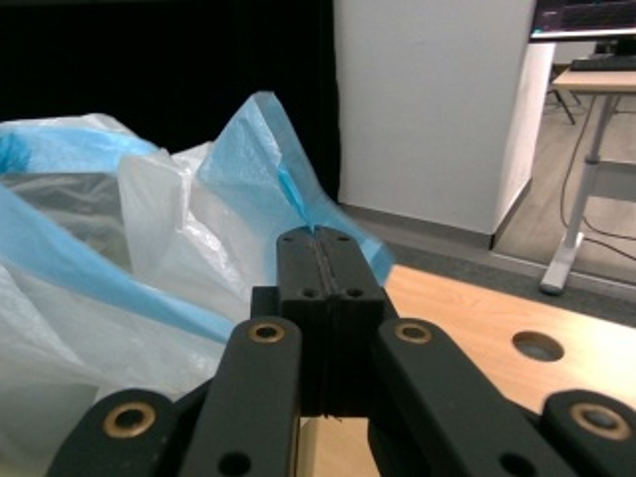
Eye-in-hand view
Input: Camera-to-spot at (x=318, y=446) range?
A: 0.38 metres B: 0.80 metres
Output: A
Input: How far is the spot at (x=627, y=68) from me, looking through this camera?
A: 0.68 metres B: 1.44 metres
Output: B
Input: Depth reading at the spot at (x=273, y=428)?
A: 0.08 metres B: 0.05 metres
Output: B
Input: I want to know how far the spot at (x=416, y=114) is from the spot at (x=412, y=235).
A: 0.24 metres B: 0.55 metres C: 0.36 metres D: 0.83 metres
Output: B
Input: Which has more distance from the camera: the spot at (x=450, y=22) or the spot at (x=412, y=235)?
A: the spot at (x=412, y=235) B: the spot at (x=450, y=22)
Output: A
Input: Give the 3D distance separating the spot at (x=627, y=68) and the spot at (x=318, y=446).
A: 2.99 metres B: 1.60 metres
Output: B
